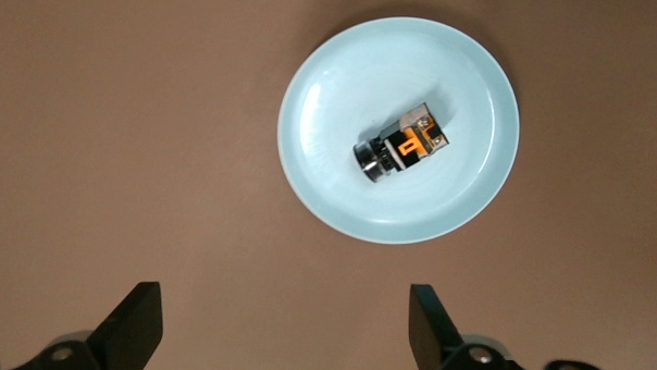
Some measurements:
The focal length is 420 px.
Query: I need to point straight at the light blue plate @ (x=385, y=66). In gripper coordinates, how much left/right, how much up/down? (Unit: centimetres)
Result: Move the gripper 6.7 centimetres right and 11.0 centimetres up.
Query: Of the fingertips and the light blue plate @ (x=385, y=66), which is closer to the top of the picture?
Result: The light blue plate @ (x=385, y=66) is closer to the top edge than the fingertips.
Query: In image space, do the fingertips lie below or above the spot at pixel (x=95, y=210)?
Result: In the photo, the fingertips are below the spot at pixel (x=95, y=210).
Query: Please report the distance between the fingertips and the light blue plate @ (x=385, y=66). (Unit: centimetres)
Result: It measures 21.5 centimetres.
